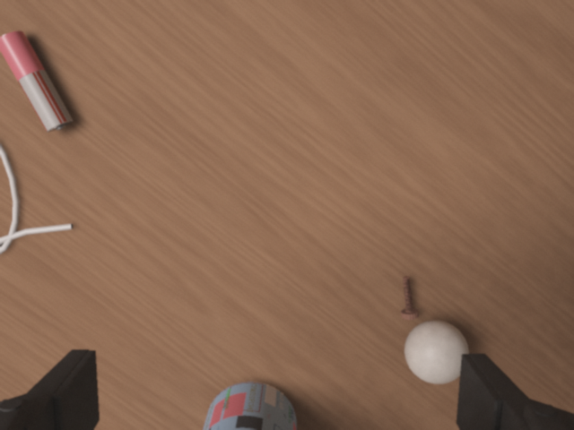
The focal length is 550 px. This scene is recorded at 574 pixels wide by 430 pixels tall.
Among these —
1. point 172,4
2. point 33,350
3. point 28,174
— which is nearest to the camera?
point 172,4

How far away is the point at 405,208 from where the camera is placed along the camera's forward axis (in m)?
0.301

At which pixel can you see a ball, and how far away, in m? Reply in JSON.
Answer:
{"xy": [435, 351], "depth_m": 0.285}

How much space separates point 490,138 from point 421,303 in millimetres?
98

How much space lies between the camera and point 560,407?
32.5 centimetres

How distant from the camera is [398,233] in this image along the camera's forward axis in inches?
11.96

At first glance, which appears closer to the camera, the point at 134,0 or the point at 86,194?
the point at 134,0

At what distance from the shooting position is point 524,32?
0.279 meters

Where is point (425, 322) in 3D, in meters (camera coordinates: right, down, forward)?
(0.075, 0.059, 0.300)

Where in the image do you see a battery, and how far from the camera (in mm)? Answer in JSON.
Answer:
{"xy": [34, 81], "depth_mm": 277}

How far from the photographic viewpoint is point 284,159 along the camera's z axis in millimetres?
296

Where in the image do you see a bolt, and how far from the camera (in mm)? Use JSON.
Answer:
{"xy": [408, 309], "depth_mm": 307}

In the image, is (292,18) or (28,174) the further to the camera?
(28,174)

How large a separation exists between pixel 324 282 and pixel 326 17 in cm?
14.2

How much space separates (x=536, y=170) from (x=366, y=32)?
0.383 ft

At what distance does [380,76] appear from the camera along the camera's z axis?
28.6cm

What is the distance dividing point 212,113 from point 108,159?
0.204ft

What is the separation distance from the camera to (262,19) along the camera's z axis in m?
0.281

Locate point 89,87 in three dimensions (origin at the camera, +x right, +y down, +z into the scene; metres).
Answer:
(-0.104, -0.067, 0.291)

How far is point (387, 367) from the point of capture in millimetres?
322
